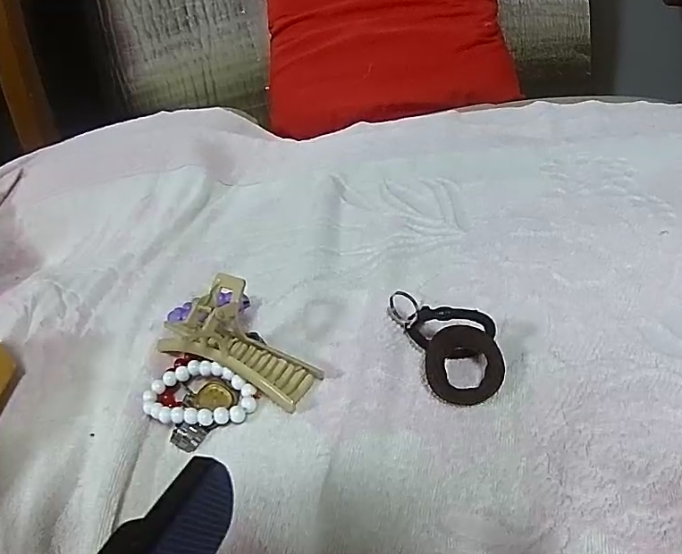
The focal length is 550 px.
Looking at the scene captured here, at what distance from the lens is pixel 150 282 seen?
47.1 cm

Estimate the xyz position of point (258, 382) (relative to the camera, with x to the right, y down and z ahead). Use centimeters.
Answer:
(-4.7, 5.8, 30.2)

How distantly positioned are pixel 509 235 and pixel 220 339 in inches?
8.44

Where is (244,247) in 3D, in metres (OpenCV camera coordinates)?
(-0.085, -0.026, 0.478)

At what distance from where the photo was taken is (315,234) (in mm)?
460

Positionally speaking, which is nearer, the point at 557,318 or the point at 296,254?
the point at 557,318

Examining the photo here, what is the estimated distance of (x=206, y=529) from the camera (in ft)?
0.319

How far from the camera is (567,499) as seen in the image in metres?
0.206

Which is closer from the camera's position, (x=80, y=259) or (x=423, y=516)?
(x=423, y=516)

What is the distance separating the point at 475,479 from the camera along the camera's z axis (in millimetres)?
229

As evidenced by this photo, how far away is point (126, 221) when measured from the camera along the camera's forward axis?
0.617 metres

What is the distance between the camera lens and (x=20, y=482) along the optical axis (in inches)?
11.89

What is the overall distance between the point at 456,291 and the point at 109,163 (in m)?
0.541

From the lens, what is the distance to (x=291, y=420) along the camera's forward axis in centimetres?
29.1

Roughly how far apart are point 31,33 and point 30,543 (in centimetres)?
96.4

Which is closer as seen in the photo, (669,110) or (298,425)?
(298,425)

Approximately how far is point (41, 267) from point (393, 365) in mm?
560

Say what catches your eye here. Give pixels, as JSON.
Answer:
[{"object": "black ring pendant", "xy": [461, 361]}]
